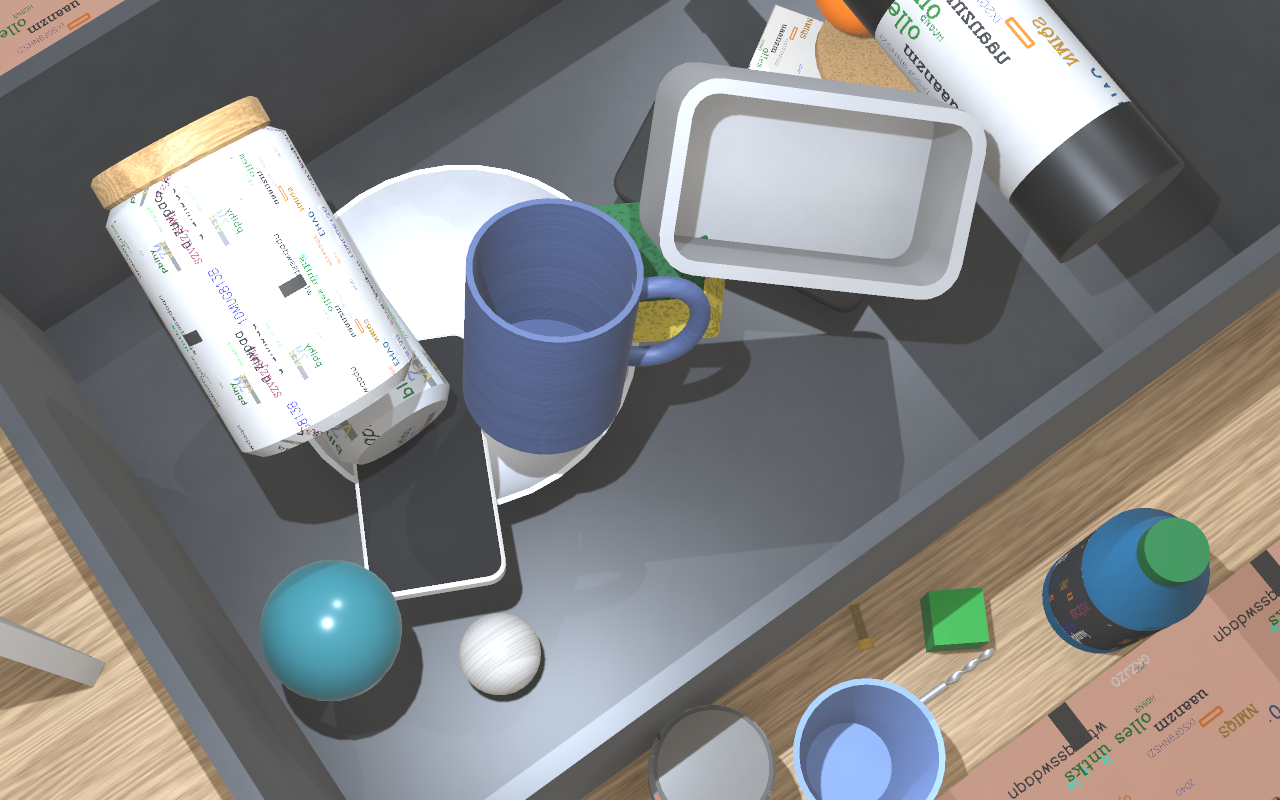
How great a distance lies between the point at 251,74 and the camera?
0.851 meters

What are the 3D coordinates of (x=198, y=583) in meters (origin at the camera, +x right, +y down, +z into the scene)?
(-0.233, 0.097, 0.870)

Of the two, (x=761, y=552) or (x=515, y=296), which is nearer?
(x=515, y=296)

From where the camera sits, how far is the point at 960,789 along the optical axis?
177.0cm

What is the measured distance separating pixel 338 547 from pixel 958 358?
0.362 m

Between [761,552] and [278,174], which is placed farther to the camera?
[761,552]

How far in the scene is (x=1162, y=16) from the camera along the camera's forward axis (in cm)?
86.7

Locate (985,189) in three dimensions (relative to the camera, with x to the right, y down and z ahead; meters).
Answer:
(0.201, -0.123, 0.958)

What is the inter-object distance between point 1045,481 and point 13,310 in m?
0.569

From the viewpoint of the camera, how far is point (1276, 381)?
92.8 cm

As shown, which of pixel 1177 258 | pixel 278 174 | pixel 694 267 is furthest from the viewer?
pixel 1177 258

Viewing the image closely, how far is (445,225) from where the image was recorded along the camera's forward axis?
0.923m

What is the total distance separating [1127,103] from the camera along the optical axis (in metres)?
0.802

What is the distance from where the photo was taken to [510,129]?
38.23 inches

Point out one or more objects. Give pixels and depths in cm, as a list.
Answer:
- cup [868, 745]: 87.0 cm
- jar [253, 278]: 68.8 cm

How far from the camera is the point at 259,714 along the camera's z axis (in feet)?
2.555

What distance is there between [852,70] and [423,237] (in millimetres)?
259

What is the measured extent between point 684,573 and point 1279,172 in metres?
0.378
